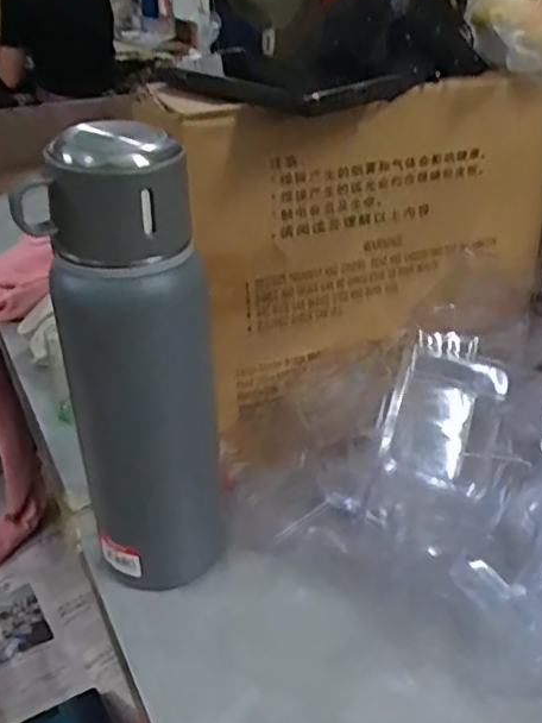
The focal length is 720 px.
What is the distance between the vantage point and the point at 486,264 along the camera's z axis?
1.795 ft

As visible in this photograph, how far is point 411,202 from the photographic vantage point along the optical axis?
0.500 m

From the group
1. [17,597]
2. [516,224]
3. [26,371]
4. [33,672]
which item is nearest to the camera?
[516,224]

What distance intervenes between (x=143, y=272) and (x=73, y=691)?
0.628 metres

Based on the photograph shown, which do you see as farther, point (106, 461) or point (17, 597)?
point (17, 597)

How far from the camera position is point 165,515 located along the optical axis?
473 millimetres

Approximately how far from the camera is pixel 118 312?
14.74 inches

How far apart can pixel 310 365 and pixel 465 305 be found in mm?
132

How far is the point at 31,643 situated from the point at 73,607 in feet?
0.207

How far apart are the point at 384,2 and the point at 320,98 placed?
9.6 cm

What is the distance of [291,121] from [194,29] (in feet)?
8.331

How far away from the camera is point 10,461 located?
0.992 metres

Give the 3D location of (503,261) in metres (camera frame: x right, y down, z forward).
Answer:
(0.180, -0.078, 0.550)

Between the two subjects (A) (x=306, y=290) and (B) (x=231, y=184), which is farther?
(A) (x=306, y=290)

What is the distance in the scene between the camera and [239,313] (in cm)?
49.3

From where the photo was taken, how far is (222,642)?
1.405 ft

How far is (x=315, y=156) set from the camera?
1.500 ft

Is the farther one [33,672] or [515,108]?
[33,672]

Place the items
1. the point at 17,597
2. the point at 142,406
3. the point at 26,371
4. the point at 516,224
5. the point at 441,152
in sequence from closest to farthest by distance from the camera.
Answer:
the point at 142,406 → the point at 441,152 → the point at 516,224 → the point at 26,371 → the point at 17,597

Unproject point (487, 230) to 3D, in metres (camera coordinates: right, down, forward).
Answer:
(0.163, -0.099, 0.535)

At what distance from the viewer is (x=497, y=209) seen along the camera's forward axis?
52.9cm

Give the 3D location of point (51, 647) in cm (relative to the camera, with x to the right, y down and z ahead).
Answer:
(-26.1, 34.0, 85.5)

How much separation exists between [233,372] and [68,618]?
1.741 feet
